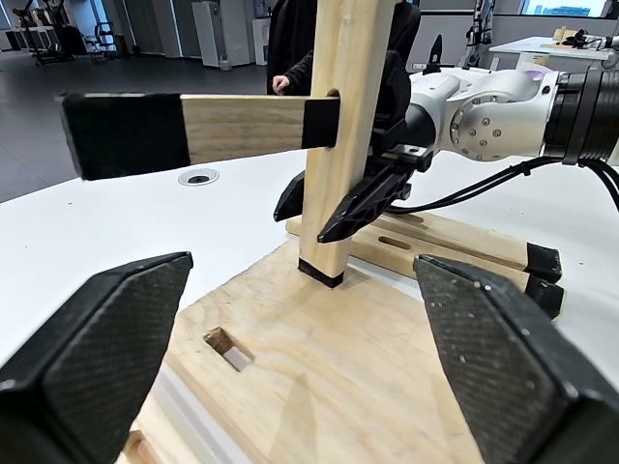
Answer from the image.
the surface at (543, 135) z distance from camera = 0.221 m.
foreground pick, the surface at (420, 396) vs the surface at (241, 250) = The surface at (420, 396).
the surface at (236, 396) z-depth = 0.157 m.
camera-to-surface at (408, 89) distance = 0.201 m.
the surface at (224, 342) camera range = 0.191 m.
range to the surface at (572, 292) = 0.262 m.
